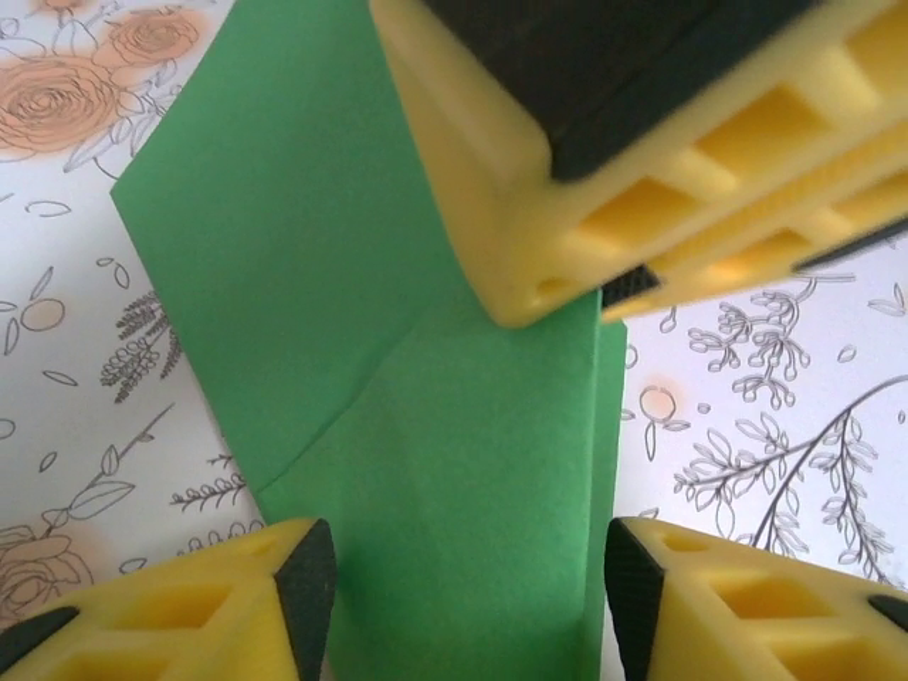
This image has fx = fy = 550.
What's the left-right separation from the fingertips to the sheet at pixel (426, 424)?
Left by 0.7 centimeters.
To point directly at the sheet at pixel (426, 424), which way does the arm need to shift in the wrist camera view, upward or downward?
Up.
